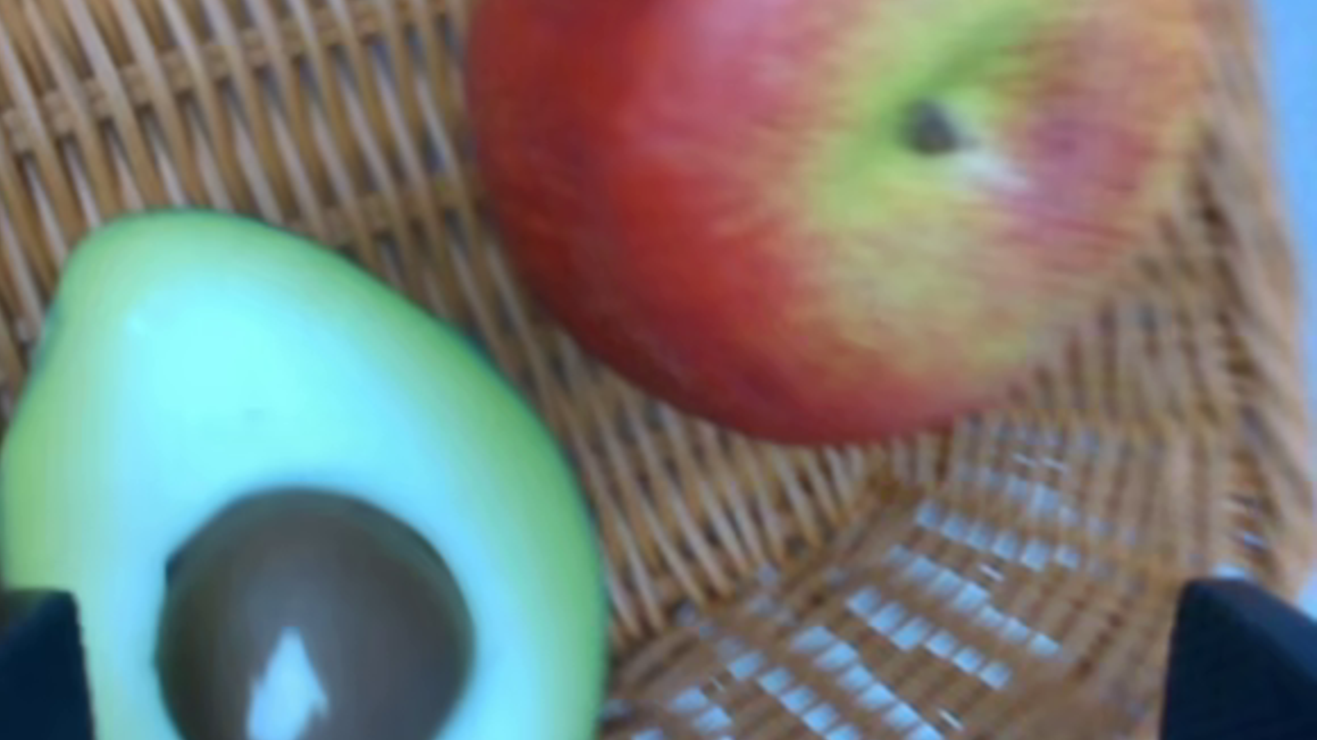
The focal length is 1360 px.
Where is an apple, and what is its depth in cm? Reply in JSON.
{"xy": [841, 96], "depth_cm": 12.7}
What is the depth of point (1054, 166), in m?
0.138
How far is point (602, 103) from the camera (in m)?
0.132
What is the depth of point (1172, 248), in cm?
19.4
